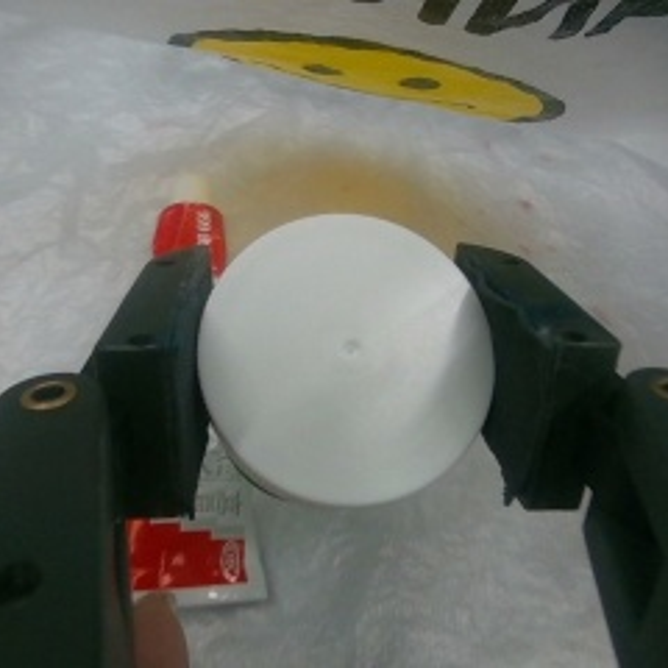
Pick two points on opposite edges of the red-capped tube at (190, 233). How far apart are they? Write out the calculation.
Real size ≈ 2.4 cm
Endpoints: (156, 223), (228, 246)
Apparent size = √((228 - 156)² + (246 - 223)²) = 76 px
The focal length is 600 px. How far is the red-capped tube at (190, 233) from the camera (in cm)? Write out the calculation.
Distance from the camera = focal length × real size / apparent size = 600 × 2.4 / 76 = 18.9 cm
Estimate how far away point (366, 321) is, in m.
0.09
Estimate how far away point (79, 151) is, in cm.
21.9
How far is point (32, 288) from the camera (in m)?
0.18
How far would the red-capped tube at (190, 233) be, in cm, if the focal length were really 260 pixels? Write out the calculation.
Distance from the camera = focal length × real size / apparent size = 260 × 2.4 / 76 = 8.2 cm
